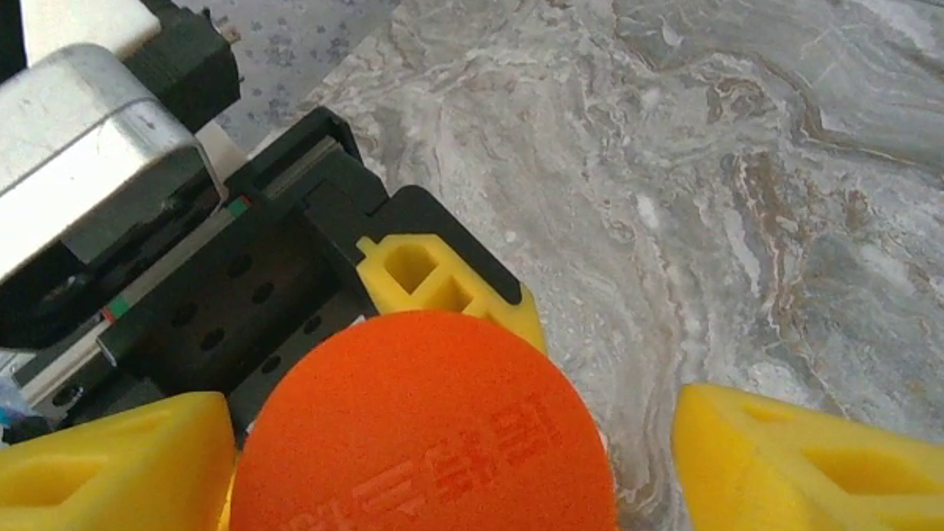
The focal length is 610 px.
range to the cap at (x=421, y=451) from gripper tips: 0.6 in
